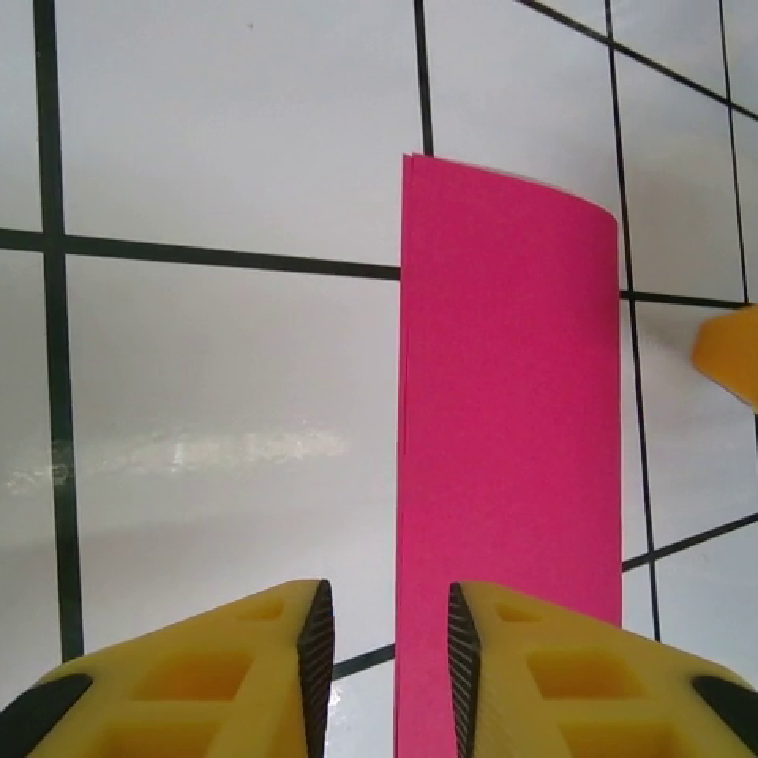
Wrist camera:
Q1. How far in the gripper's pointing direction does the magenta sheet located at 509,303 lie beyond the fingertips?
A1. About 12.0 centimeters.

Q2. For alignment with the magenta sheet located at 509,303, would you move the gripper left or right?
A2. Right.

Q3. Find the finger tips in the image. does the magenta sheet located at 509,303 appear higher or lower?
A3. Higher.

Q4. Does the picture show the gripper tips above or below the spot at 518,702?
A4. Above.

